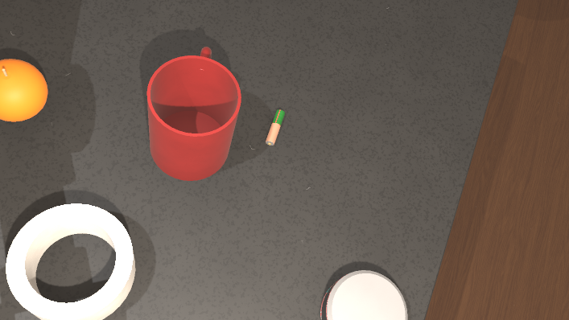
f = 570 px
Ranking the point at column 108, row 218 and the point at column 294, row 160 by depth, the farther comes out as the point at column 294, row 160.
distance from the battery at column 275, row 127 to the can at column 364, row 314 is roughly 9 in
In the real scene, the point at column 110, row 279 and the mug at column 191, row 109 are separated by 8 in, point to point.
